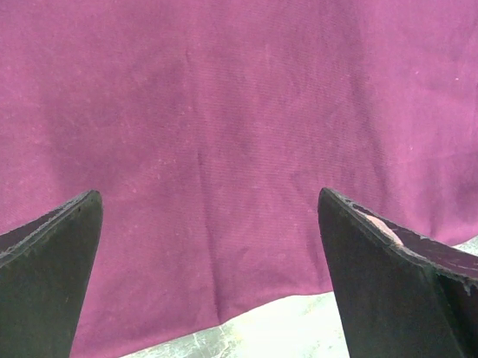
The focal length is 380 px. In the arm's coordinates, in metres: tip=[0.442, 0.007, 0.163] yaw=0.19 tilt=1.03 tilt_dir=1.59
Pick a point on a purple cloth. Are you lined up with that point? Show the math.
Purple cloth: pixel (206, 78)
Where the gripper would land if it went straight down: (161, 198)
Gap right in the image ~ 0.033 m
Gap up in the image ~ 0.093 m
Image right, in the arm's axes = (cos(yaw), sin(yaw)) = (cos(0.19), sin(0.19)) = (0.982, 0.189)
Image up, in the arm's axes = (-sin(yaw), cos(yaw)) = (-0.189, 0.982)
Move = gap right * image right + gap up * image up = 0.033 * (0.982, 0.189) + 0.093 * (-0.189, 0.982) = (0.015, 0.098) m
Goal = tip + move = (0.442, 0.007) + (0.015, 0.098) = (0.457, 0.105) m
Length of the move = sqrt(0.015**2 + 0.098**2) = 0.099 m
Lined up (within 0.02 m)? 0.099 >= 0.02, so no
